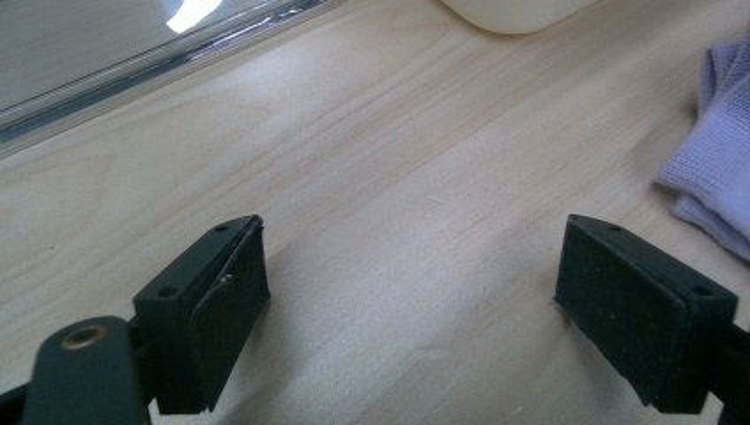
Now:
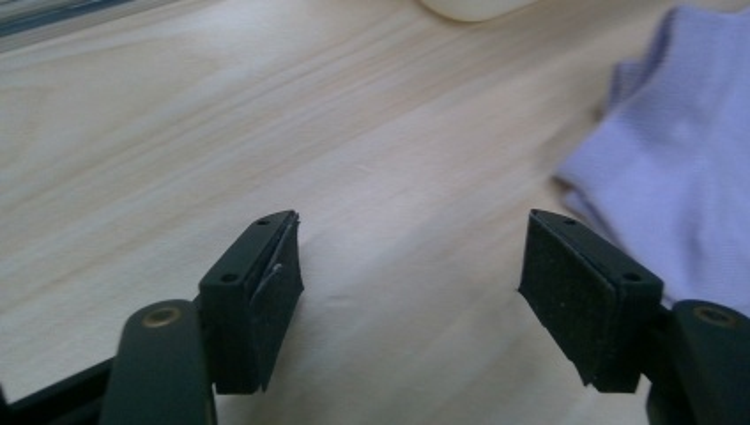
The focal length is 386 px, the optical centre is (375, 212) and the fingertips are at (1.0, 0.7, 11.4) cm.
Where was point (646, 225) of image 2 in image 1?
out of view
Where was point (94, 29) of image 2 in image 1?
[155, 93]
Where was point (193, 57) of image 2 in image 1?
[248, 106]
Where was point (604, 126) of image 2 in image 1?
[708, 119]
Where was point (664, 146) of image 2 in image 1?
out of view
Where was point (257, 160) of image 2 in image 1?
[320, 202]
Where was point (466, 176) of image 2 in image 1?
[550, 194]
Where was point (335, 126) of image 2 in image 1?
[398, 157]
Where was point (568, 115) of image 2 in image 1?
[655, 115]
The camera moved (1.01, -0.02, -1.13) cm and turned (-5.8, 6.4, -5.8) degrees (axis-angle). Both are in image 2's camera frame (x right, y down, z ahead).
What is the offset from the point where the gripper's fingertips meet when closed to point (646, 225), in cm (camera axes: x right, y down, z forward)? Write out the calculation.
Match in image 1: out of view, so can't triangulate
Depth by eye ≈ 13.7 cm
Right of the camera = (x − centre x) × depth / focal length = (646 − 375) × 13.7 / 386 = 9.6 cm
Down from the camera = (y − centre y) × depth / focal length = (225 − 212) × 13.7 / 386 = 0.5 cm
Offset = (right, down, depth) − fingertips = (9.6, 0.5, 13.7) − (1.0, 0.7, 11.4) = (8.6, -0.2, 2.3) cm
Between the fingers? no
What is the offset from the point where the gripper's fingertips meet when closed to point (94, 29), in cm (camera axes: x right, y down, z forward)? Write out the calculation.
Match in image 1: (155, 93)
Lens distortion: small
With the camera's turn undone = (155, 93) rotated by (5.8, -6.4, 5.8) degrees = (100, 11)
Disparity in y = 11 − 29 = -18 px
Pixels from centre = 11 − 212 = -201 px
Depth = (focal length × move down − pixels from centre × move ahead) / disparity = (386 × (-0.02) − (-201) × (-1.13)) / (-18) = (-7.72 − 227.13) / (-18) = -234.85 / (-18) = 13.0 cm
Right of the camera ≈ -9.6 cm
Down from the camera ≈ -6.3 cm
Offset = (right, down, depth) − fingertips = (-9.6, -6.3, 13.0) − (1.0, 0.7, 11.4) = (-10.6, -7.0, 1.6) cm
Between the fingers? no
